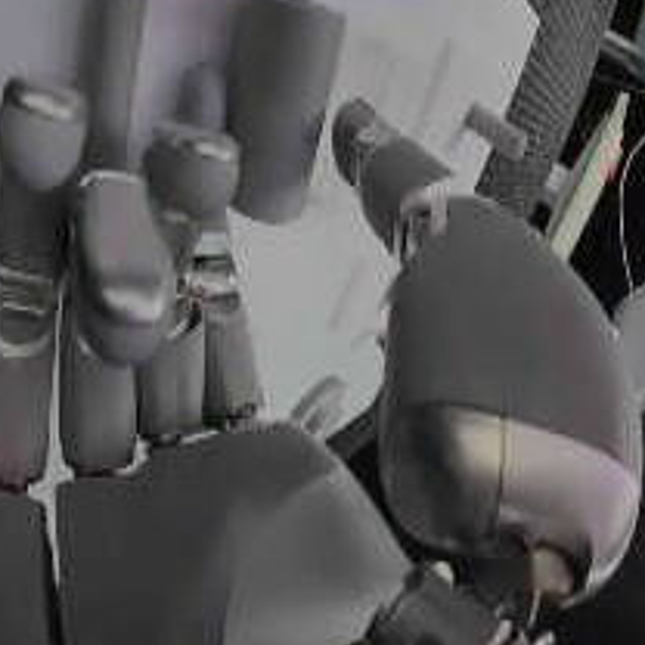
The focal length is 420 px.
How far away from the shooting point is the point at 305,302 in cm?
25.2

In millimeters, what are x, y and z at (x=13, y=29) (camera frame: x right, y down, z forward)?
(-77, -55, 73)

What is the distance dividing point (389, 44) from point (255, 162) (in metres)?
0.098

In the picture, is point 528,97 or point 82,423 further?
point 528,97

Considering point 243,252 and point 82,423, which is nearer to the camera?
point 82,423

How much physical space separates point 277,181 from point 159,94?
44mm

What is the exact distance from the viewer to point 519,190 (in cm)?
52.8

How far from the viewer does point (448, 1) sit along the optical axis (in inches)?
7.43

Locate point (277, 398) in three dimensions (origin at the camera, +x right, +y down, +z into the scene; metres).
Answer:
(-0.032, 0.045, 0.304)

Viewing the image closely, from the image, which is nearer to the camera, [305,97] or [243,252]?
[305,97]

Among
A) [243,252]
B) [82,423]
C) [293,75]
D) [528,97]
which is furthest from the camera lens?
[528,97]

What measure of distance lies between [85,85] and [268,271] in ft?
0.402

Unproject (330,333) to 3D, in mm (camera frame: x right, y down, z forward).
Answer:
(6, 6, 304)

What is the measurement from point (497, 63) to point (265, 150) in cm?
23.8

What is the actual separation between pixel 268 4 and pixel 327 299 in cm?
18.1

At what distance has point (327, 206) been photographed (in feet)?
0.687

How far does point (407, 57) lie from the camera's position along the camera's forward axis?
0.190 m

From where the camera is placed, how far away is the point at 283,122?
116 millimetres

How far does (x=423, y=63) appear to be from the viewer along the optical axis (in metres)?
0.201

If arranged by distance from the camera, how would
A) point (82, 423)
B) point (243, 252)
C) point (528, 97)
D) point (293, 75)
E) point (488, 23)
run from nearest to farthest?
point (82, 423) → point (293, 75) → point (243, 252) → point (488, 23) → point (528, 97)

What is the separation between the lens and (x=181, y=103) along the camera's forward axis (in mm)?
117

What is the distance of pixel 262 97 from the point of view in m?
0.113

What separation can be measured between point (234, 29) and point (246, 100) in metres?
0.023
